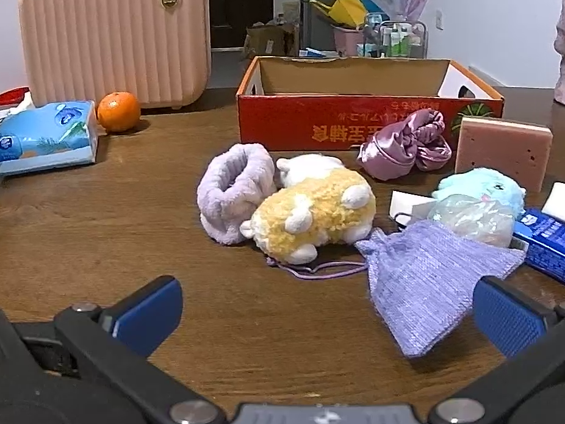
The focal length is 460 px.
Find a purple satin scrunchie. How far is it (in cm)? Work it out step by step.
Position in the image: (402, 144)
Edge pixels: (397, 122), (410, 172)
Span in pixels = √((410 - 397)² + (172 - 122)²) = 52 px
Real span ≈ 5.5 cm
Depth = focal length · real span / span in pixels = 460 · 5.5 / 52 = 48.7 cm
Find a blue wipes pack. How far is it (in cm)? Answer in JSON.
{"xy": [45, 135], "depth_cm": 47.5}
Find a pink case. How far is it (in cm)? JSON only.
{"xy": [115, 35], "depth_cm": 61.1}
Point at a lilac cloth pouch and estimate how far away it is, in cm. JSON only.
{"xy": [432, 279], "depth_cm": 27.5}
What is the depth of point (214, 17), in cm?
473.3
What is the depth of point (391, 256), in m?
0.322
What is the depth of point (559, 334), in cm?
8.2
